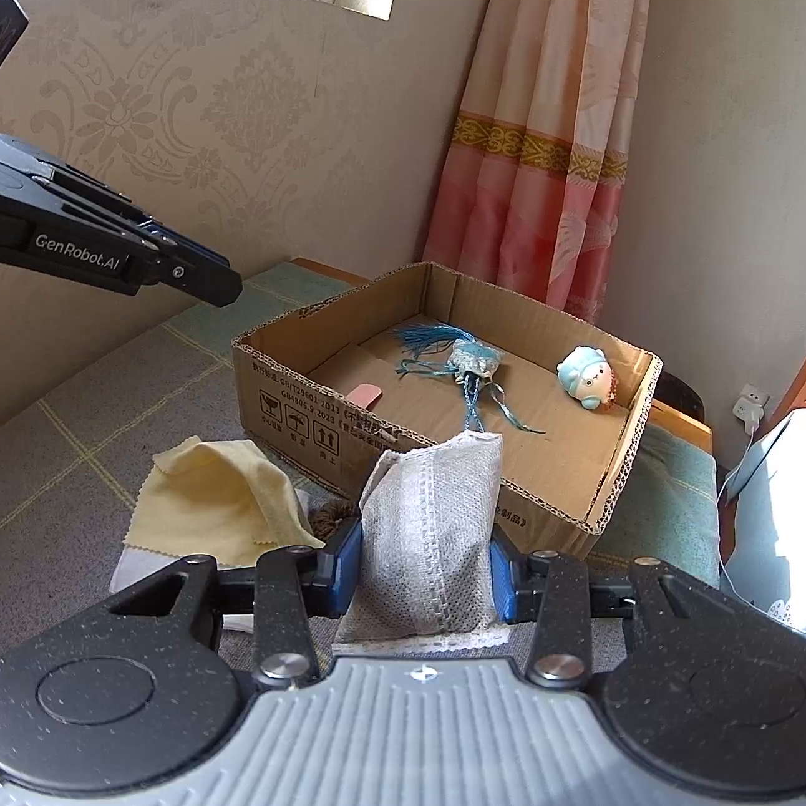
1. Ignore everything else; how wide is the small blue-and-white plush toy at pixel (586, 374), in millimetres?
58 millimetres
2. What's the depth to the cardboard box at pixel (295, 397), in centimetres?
27.3 centimetres
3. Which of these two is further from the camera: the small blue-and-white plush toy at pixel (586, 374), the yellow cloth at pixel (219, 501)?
the small blue-and-white plush toy
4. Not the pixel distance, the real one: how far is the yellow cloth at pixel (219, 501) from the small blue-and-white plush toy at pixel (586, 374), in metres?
0.304 metres
